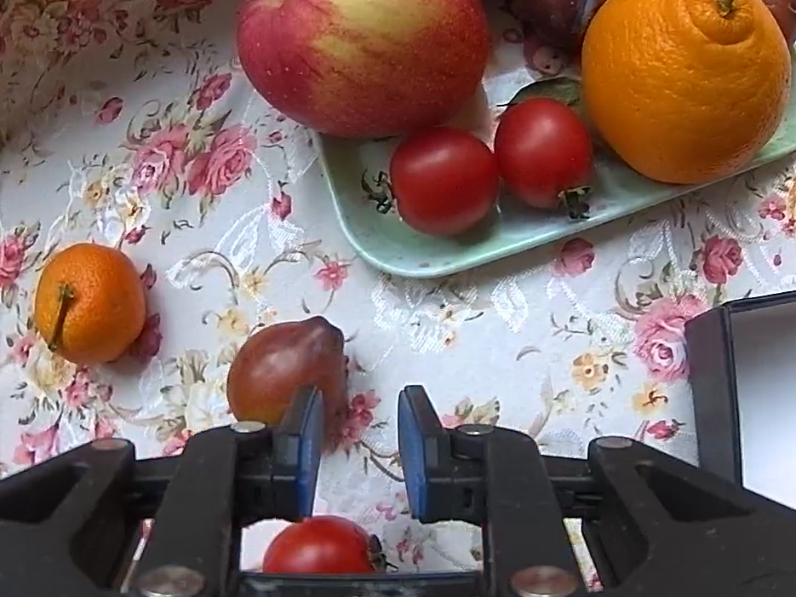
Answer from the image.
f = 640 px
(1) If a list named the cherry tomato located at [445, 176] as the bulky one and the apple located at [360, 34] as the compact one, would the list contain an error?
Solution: yes
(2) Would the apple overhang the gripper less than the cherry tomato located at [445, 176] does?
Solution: no
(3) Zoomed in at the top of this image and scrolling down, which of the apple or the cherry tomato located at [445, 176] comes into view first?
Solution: the apple
